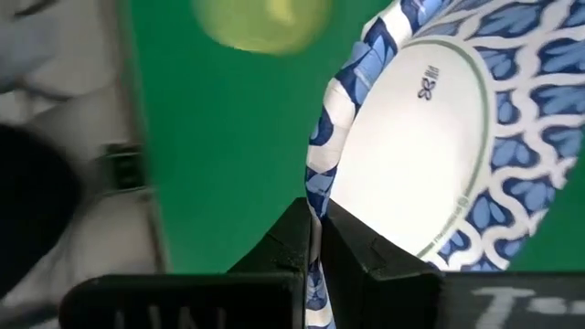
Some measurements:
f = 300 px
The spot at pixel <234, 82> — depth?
~0.337 metres
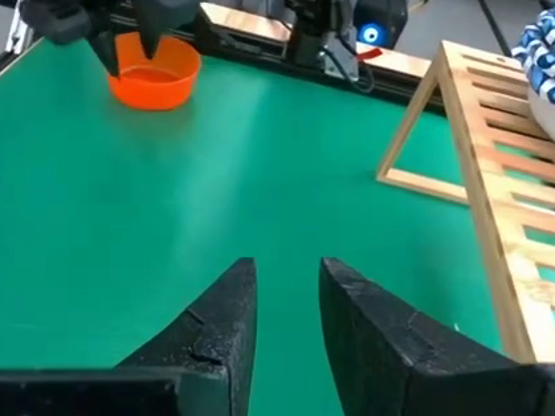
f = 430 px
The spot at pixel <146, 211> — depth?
~0.421 metres
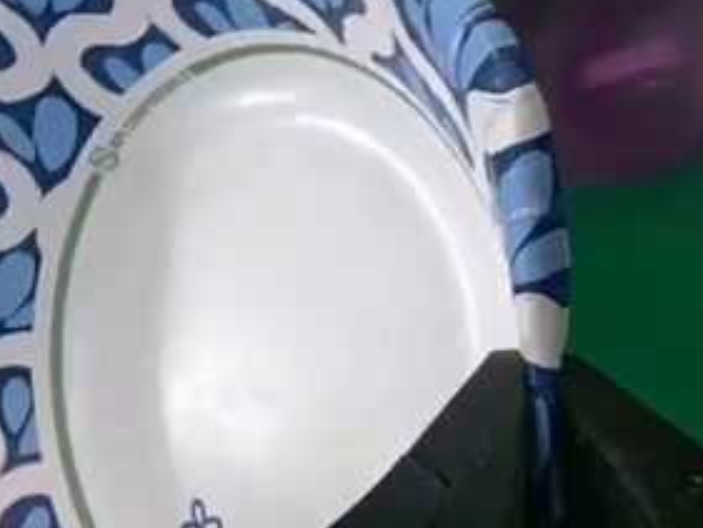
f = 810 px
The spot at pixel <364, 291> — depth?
~0.146 metres
